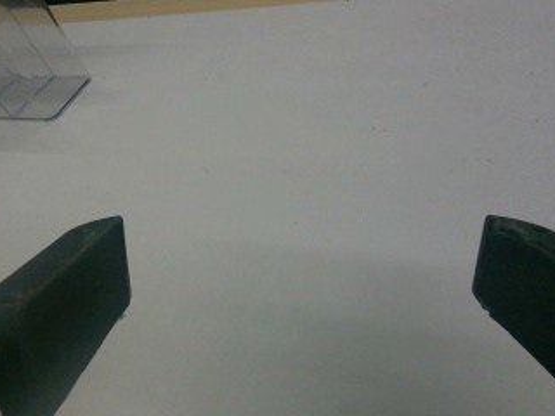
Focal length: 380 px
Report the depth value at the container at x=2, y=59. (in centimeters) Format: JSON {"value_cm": 27.6}
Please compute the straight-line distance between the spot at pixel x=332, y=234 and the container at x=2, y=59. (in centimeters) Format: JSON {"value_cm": 28.1}
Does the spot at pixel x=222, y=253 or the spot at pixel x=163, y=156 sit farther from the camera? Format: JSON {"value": "spot at pixel x=163, y=156"}
